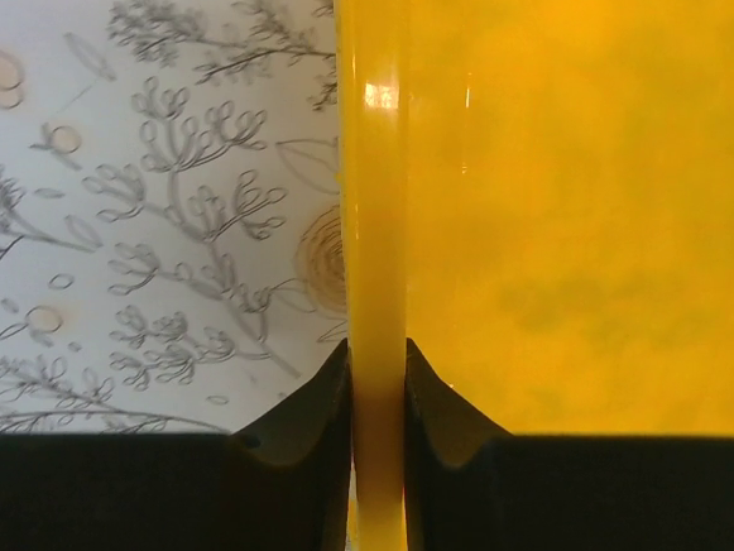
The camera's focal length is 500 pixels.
Prompt: What's nearer the camera in this picture, the spot at (152, 234) or the spot at (193, 408)?
A: the spot at (193, 408) B: the spot at (152, 234)
Response: B

Prompt: the depth at the spot at (182, 234)?
A: 15.2 centimetres B: 40.6 centimetres C: 24.8 centimetres
Response: A

Prompt: Does the gap between the lens and the spot at (91, 326) exceed 21 centimetres?
A: Yes B: No
Response: B

Prompt: The spot at (703, 162) farther than the spot at (556, 32) by?
A: 2.8 centimetres B: 4.6 centimetres C: 7.5 centimetres
Response: A

